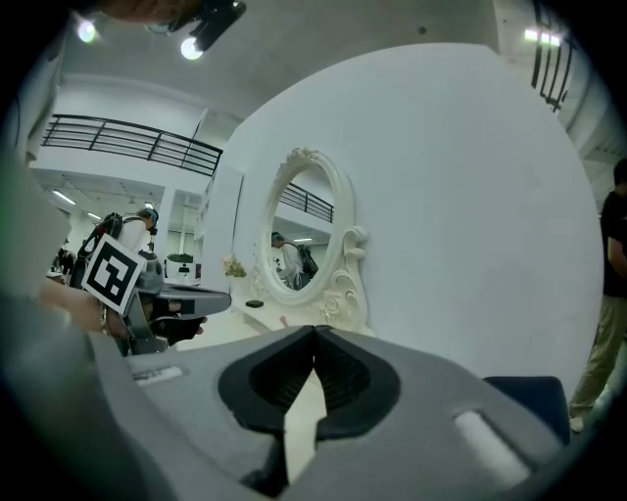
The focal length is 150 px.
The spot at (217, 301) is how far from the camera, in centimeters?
Around 17.9 cm
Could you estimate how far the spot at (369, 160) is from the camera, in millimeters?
Around 452 mm
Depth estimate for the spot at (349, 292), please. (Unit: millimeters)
Around 418 mm
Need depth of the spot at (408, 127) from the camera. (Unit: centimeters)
Around 36.0 cm
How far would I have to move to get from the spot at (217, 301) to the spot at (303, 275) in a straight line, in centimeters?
Around 43.6 cm
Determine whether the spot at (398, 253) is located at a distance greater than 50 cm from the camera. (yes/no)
No
